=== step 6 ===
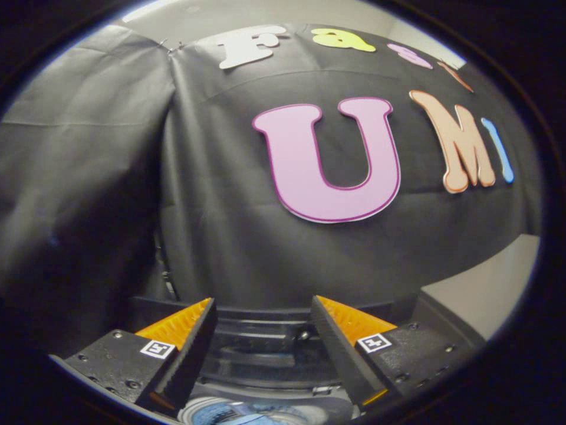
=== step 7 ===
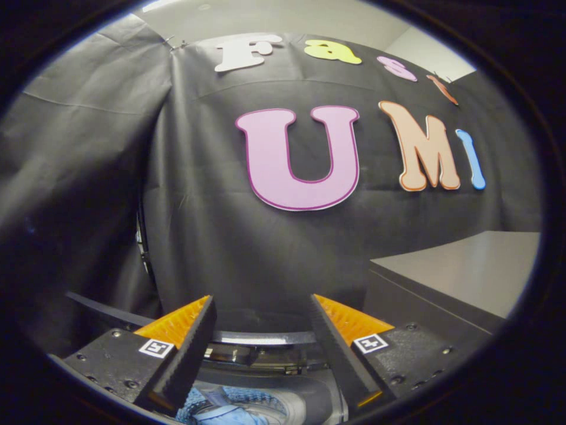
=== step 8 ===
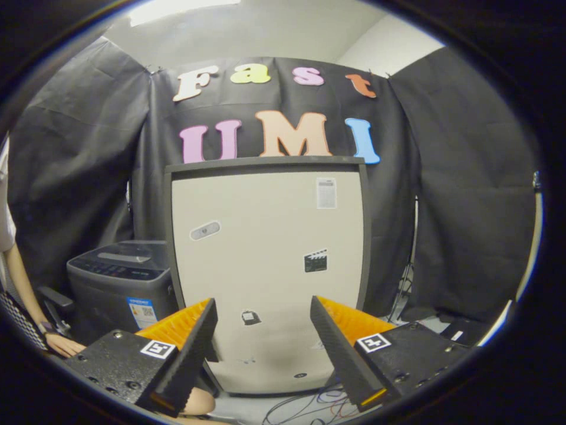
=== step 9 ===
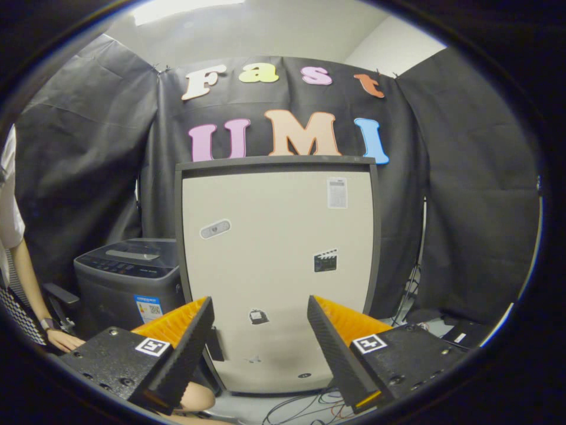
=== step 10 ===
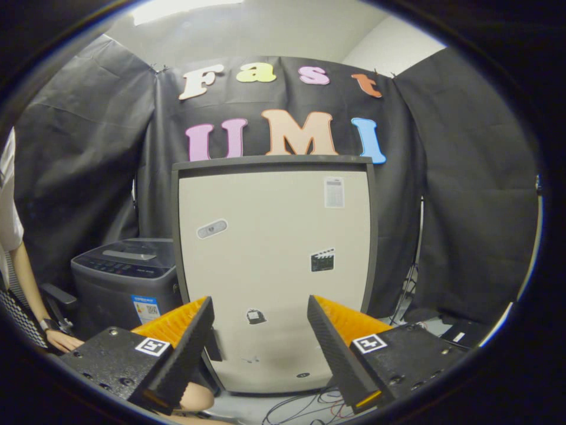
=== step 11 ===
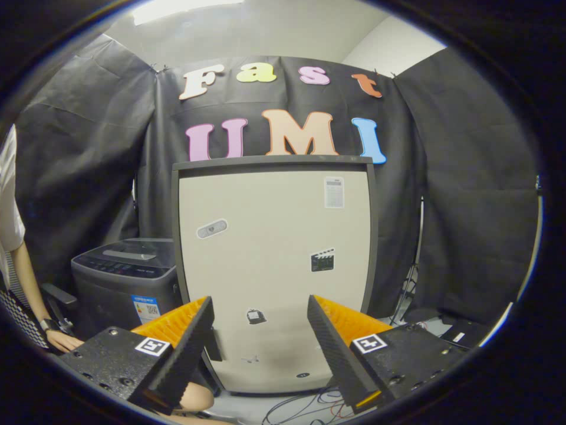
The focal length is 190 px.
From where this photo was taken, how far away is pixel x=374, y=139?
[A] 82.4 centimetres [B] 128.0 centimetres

A

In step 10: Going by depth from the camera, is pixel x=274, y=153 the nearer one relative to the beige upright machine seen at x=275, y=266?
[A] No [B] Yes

A

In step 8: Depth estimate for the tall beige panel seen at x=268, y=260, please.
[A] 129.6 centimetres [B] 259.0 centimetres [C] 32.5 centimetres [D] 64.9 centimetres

C

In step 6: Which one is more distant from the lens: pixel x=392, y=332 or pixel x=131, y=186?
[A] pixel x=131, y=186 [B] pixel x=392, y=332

A

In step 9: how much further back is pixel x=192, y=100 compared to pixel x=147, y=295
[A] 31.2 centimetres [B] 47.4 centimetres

B

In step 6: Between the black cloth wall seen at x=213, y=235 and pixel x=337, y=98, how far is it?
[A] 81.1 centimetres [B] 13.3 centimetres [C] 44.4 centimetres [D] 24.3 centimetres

C

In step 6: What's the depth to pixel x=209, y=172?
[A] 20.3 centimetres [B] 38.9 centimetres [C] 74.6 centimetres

B

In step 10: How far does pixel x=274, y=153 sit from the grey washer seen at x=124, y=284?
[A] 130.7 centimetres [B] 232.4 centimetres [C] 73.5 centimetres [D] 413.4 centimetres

C

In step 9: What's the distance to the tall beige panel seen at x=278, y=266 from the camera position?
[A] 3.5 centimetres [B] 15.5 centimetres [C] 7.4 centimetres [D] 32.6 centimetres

D

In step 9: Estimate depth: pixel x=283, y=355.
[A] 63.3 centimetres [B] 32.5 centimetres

B

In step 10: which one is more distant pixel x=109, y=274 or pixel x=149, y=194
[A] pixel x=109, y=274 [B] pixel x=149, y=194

B

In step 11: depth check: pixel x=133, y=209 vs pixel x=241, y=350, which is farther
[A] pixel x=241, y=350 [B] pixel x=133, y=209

B

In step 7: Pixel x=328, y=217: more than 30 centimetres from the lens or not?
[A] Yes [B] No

A

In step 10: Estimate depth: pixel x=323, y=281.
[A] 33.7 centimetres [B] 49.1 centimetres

A

